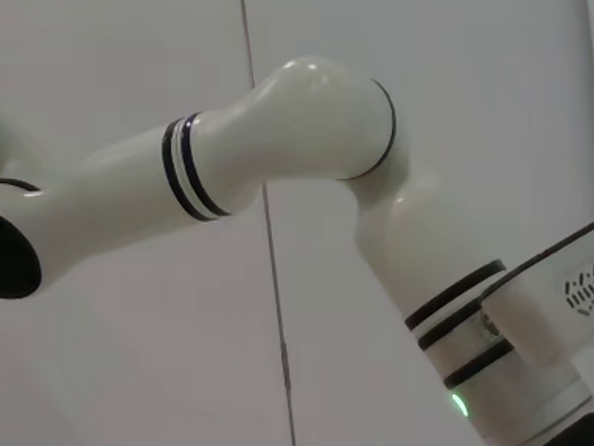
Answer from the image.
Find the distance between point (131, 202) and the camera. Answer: It's roughly 19.6 inches from the lens.
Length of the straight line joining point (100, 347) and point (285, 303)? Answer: Somewhere around 7.4 inches.
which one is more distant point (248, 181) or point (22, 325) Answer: The farther one is point (22, 325).
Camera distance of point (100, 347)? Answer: About 36.4 inches from the camera.
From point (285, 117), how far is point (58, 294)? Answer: Best guess: 20.4 inches.
